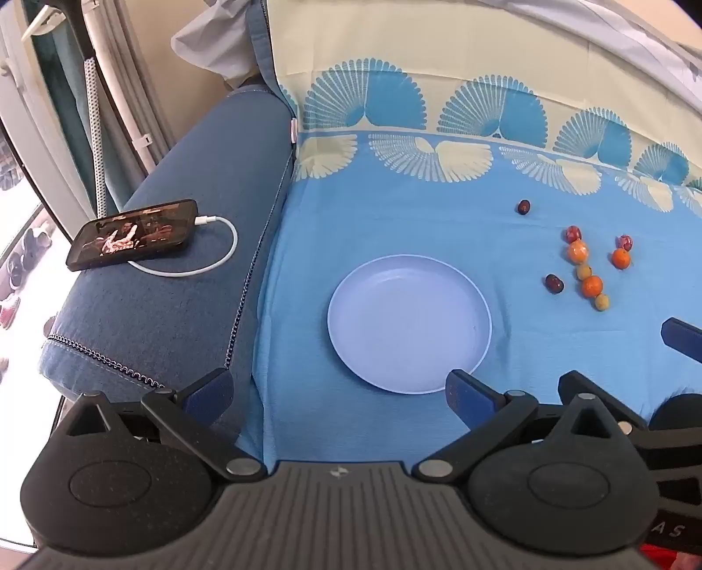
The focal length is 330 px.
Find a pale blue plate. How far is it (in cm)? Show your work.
Location: (351, 329)
Endpoints: (327, 312), (491, 336)
Size in pixels = sqrt((491 - 327)^2 + (336 - 312)^2) = 166 px
True size ≈ 19.9 cm
Distance from the camera = focal length * true size / size in pixels = 330 * 19.9 / 166 = 39.6 cm
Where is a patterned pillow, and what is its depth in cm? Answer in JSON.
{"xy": [439, 66], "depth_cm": 52.9}
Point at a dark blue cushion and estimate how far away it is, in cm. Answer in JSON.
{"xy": [176, 316], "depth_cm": 27.5}
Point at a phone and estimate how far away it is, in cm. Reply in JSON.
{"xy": [132, 239], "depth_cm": 28.5}
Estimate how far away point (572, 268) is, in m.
0.43
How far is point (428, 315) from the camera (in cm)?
39.7
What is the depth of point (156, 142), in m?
0.80
